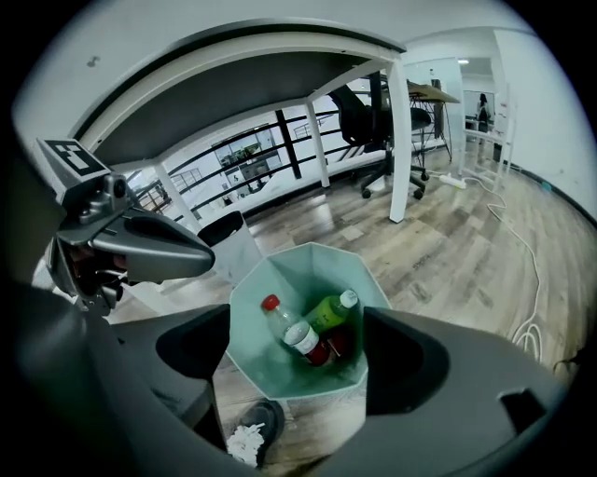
distance the bin at (244, 321) and point (355, 325)
22.8 centimetres

Is the bottles at (284, 327) or the bin at (244, 321) the nearer one?
The bin

Can you tell me which is farther away, the red can at (326, 353) or point (234, 328)?
The red can at (326, 353)

Between point (355, 325) and point (226, 119), how much farther out is the latter?
37.3 centimetres

Which is more close to camera, point (423, 208) or point (240, 136)?
Point (423, 208)

